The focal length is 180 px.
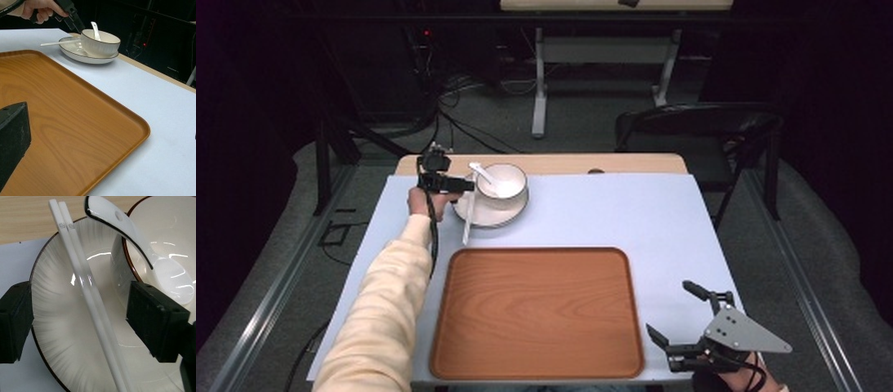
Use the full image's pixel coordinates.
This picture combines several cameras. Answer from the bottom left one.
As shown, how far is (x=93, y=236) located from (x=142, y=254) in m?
0.07

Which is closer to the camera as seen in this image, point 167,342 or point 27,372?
point 167,342

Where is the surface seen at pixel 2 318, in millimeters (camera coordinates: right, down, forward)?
(-38, 10, 64)

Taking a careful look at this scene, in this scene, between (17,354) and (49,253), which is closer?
(17,354)

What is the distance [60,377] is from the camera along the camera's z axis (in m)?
0.12

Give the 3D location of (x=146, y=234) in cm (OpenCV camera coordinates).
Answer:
(3.9, -4.9, 15.3)

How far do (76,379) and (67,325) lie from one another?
4.2 cm

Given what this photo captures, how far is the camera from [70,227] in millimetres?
154

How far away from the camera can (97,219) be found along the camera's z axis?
0.322ft

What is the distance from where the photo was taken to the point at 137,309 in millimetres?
95

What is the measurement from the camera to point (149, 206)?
143 millimetres

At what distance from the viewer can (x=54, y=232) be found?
0.22 m

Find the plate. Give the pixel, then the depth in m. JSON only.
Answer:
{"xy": [59, 331], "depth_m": 0.143}

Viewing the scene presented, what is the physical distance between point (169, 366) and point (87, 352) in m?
0.07

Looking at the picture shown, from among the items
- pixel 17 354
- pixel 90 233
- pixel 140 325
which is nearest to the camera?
pixel 17 354

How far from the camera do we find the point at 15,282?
0.16 metres

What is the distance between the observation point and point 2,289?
0.15 m

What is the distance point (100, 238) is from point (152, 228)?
5.1 centimetres

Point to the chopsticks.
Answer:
[87, 289]
